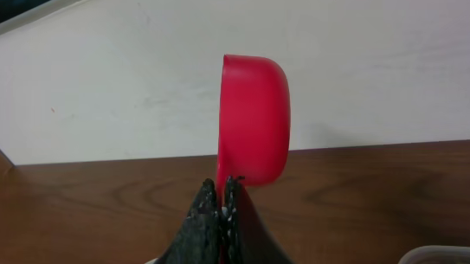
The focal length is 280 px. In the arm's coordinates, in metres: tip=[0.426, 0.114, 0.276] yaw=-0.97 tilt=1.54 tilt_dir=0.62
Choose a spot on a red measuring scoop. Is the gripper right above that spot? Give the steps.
Red measuring scoop: pixel (254, 108)
Where the gripper would land: below the image
Gap right in the image ≈ 0.023 m
Gap up in the image ≈ 0.023 m
Image right, in the arm's axes = (cos(yaw), sin(yaw)) = (cos(-0.97), sin(-0.97)) = (0.565, -0.825)
Image up, in the arm's axes = (-sin(yaw), cos(yaw)) = (0.825, 0.565)
Move = gap right × image right + gap up × image up = 0.023 × (0.565, -0.825) + 0.023 × (0.825, 0.565) = (0.032, -0.006) m
Target = tip + move = (0.426, 0.114) + (0.032, -0.006) = (0.458, 0.108) m
Length of the move = √(0.032² + (-0.006)²) = 0.033 m
Lined up (within 0.02 m)? 0.033 ≥ 0.02, so no
